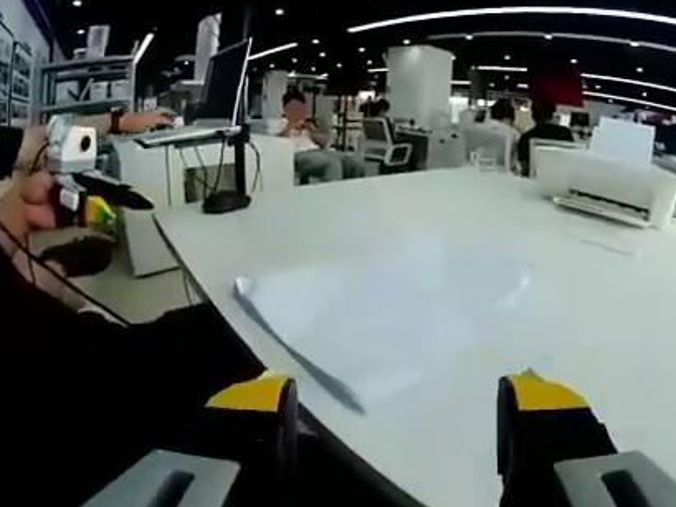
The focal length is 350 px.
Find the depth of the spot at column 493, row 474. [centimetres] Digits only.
15.7
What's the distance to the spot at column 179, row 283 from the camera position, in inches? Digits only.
77.0
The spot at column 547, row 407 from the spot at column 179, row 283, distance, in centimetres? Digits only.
214.2
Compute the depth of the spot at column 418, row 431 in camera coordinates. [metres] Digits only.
0.196
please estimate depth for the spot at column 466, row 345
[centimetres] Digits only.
27.6
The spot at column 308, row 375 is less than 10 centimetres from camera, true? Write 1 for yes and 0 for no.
0
